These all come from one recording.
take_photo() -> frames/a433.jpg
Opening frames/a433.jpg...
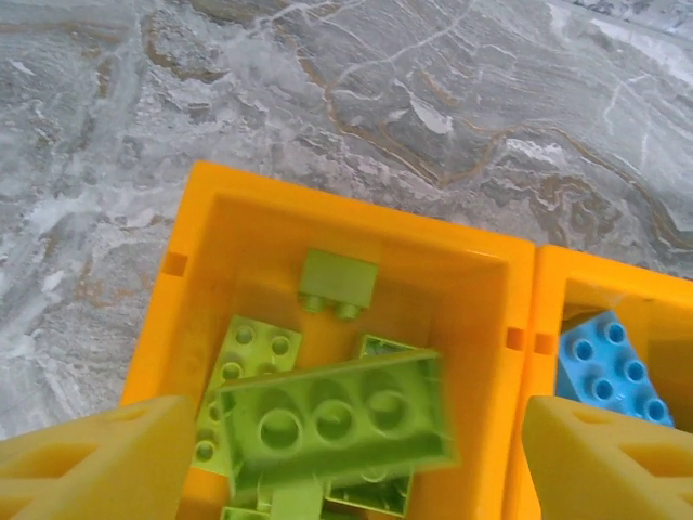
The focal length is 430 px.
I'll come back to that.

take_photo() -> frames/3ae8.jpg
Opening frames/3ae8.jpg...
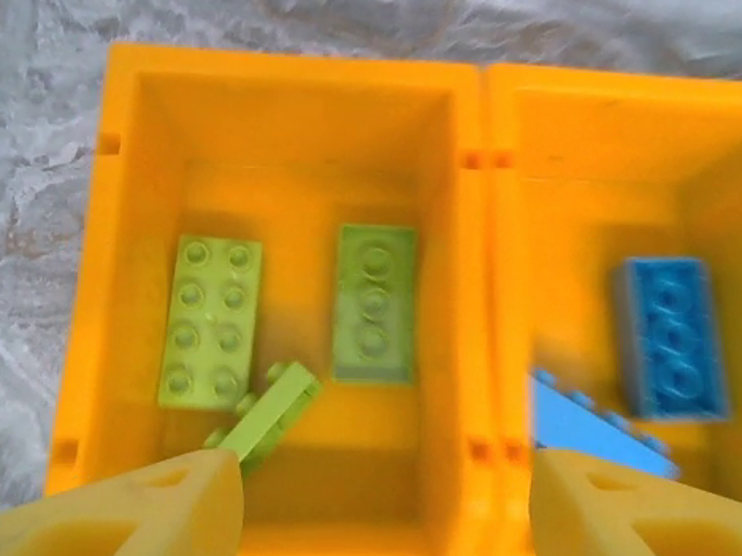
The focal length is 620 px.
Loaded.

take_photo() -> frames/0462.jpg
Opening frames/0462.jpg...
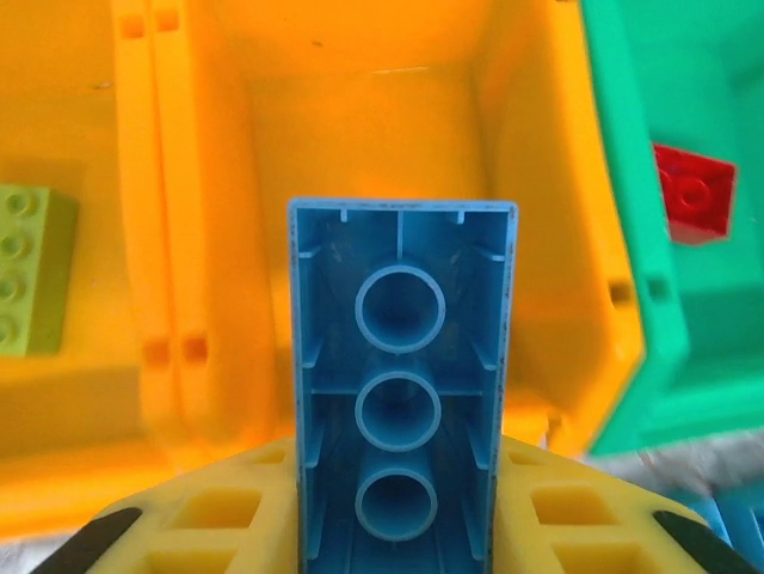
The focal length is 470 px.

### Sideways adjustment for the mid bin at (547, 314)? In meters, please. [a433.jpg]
right: 0.063

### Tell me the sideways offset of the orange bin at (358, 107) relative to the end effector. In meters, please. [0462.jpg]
left: 0.016

